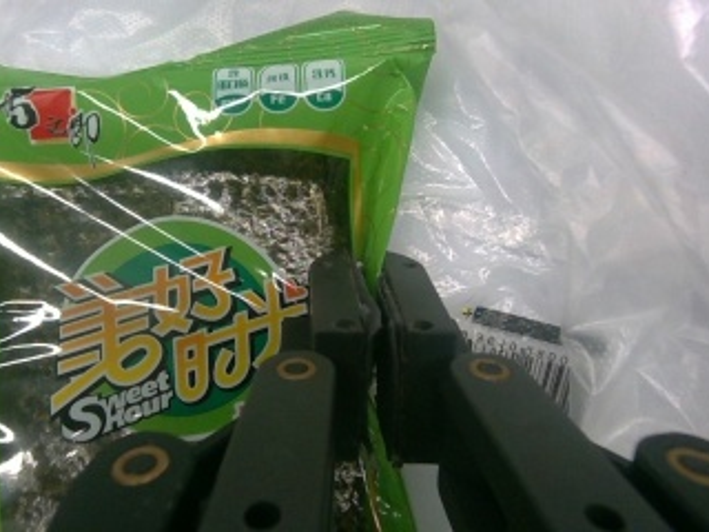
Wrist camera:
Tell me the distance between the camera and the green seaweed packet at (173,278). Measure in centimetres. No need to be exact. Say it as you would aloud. Nine centimetres
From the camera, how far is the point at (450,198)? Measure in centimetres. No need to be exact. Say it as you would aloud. Twelve centimetres
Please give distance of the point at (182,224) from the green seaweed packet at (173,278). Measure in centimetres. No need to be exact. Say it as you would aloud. One centimetre
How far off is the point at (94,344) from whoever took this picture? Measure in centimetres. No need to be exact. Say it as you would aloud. Nine centimetres
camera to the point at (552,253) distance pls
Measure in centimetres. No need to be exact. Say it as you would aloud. Twelve centimetres
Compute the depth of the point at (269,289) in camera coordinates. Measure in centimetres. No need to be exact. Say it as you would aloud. Nine centimetres
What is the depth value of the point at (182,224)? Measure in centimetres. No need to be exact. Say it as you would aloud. Nine centimetres
